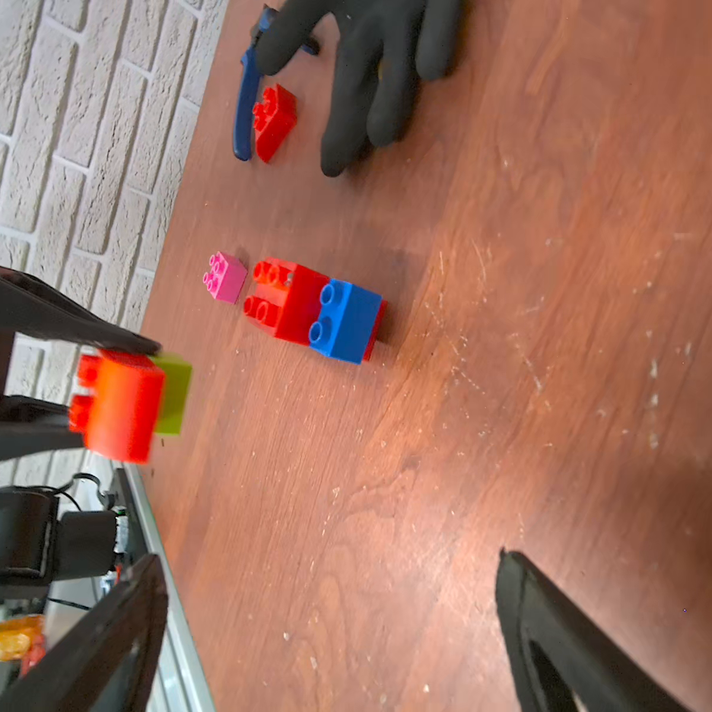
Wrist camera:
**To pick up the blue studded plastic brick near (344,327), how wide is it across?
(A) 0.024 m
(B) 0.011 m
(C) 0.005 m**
A

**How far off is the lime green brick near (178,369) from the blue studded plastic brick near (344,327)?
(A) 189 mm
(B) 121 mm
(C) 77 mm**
C

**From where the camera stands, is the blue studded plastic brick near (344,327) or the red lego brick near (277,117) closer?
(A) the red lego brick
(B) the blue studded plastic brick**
B

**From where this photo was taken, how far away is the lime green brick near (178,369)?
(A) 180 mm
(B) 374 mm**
A

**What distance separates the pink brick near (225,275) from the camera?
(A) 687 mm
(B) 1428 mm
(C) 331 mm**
C

